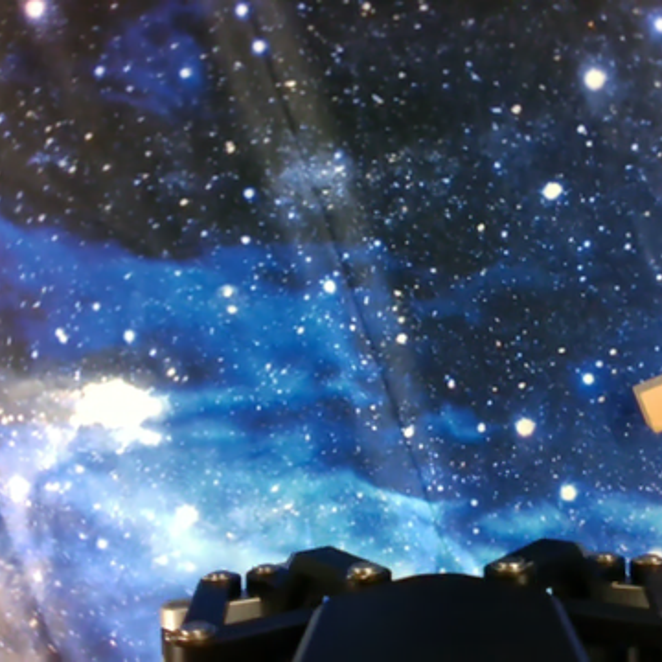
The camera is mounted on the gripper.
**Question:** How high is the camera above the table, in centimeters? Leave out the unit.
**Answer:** 39.2

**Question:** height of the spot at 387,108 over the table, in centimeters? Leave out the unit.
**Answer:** 0.0

